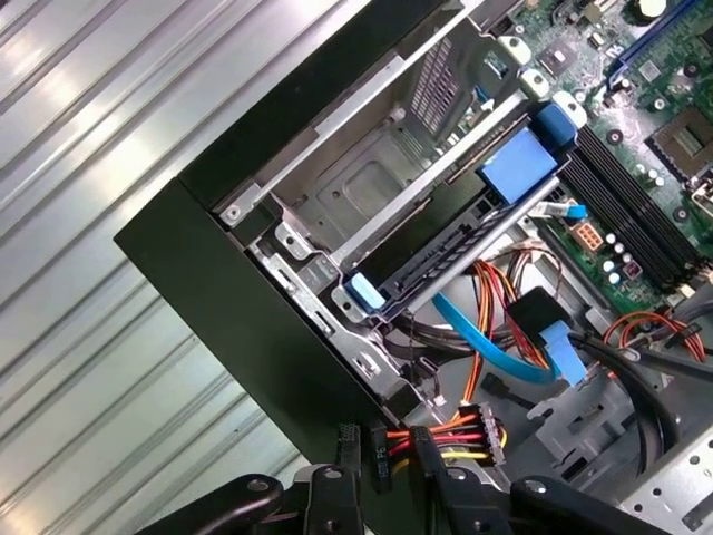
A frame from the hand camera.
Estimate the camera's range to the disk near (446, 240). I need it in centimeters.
That's 19.0 cm.
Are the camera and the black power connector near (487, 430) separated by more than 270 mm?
No
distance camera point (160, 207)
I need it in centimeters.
Close to 16.9 cm.
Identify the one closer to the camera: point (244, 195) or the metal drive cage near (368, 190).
The closer one is point (244, 195).
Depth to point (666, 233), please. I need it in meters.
It's about 0.317 m away.
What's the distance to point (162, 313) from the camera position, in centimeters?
Its depth is about 35.0 cm.
